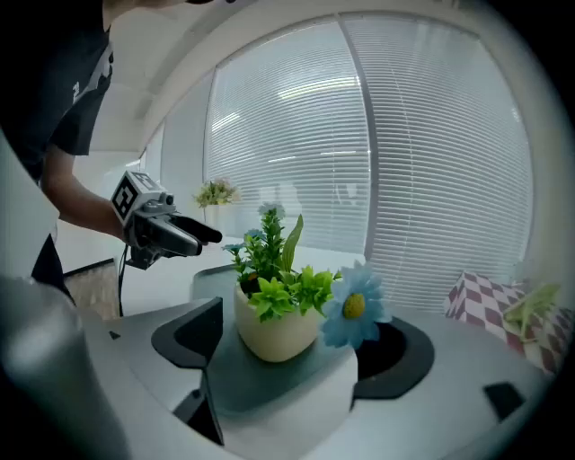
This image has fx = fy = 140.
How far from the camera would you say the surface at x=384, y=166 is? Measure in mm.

Approx. 454 millimeters.

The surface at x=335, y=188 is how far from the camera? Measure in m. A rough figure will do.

Approx. 0.56 meters.

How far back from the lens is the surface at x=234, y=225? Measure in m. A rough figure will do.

Approx. 0.84 meters.

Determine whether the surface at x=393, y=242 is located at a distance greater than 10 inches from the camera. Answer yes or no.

Yes.

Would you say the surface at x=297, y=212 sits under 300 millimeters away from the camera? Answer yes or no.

No.

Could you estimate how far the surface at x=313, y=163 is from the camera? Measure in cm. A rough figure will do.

Approx. 57 centimeters.

